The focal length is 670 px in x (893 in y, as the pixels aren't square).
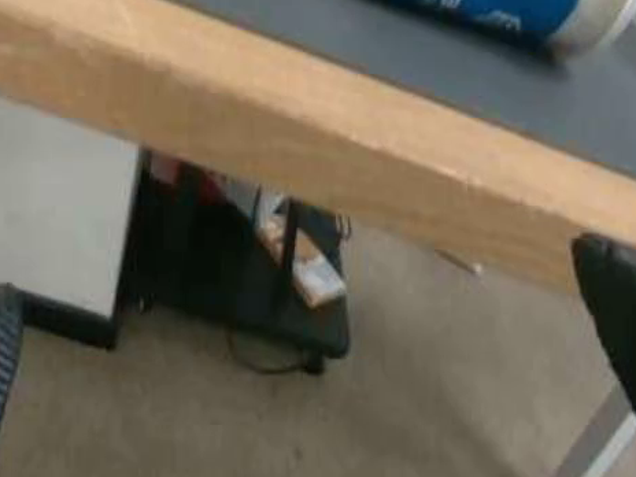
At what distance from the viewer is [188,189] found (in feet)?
3.60

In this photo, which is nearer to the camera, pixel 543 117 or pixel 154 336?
pixel 543 117

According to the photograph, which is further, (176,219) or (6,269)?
(176,219)

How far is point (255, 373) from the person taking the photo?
115.3 cm

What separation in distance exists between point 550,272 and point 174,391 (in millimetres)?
922

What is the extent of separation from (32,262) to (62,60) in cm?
89.6

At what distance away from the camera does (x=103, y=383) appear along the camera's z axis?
1013 millimetres

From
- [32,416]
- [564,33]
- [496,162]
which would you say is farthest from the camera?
[32,416]

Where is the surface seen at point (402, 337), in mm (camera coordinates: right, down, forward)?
(165, 151, 1370)

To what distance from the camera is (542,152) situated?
0.731 feet

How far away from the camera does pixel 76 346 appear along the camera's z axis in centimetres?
103.7

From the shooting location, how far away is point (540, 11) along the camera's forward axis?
26.1cm

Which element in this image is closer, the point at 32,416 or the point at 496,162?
the point at 496,162

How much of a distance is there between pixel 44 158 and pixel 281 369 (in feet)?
1.64

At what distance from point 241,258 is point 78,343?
318 mm

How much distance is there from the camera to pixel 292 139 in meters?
0.18

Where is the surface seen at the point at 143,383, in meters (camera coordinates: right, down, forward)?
(-0.279, 0.175, 1.043)

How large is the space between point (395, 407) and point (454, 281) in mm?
415

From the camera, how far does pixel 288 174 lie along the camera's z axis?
7.41 inches

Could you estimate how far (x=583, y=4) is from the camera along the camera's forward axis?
0.26 metres

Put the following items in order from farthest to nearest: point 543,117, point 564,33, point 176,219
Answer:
point 176,219
point 564,33
point 543,117

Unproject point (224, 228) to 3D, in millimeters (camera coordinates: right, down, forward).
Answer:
(-179, -13, 1252)

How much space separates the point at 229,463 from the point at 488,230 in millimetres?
876
